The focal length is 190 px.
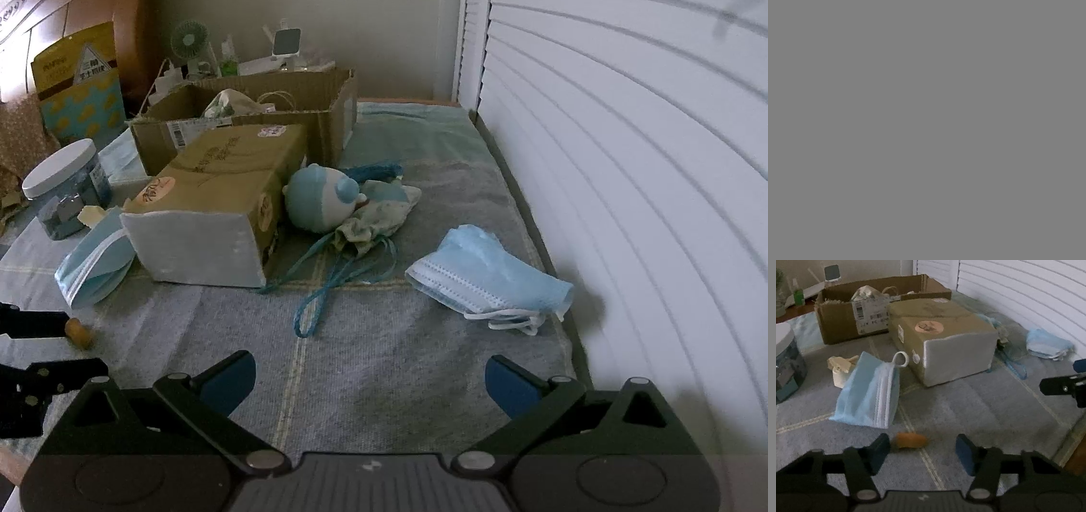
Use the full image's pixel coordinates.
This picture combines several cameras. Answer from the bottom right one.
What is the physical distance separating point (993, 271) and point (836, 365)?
434mm

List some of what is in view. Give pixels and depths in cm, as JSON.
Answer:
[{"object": "open cardboard box", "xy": [874, 306], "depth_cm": 26.5}, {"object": "closed brown box", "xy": [943, 340], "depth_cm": 18.1}]

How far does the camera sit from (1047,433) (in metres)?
0.17

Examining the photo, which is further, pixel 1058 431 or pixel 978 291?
pixel 978 291

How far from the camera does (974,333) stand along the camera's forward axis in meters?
0.19

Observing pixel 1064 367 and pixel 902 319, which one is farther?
pixel 1064 367

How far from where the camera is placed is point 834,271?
599 mm

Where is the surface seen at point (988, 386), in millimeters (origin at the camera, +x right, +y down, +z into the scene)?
(67, 0, 220)

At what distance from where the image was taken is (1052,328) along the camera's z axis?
31.6 centimetres

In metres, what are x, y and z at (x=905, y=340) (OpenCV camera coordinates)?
(-0.030, -0.054, 0.221)

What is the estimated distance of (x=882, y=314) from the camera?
28.0cm

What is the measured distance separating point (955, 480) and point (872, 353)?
19.8cm

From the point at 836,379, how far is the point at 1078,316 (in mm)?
393

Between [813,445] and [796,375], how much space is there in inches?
4.11

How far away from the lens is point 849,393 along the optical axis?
0.17 m

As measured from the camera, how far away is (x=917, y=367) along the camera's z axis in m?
0.21

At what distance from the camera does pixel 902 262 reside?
34.22 inches

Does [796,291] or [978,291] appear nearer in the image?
[978,291]
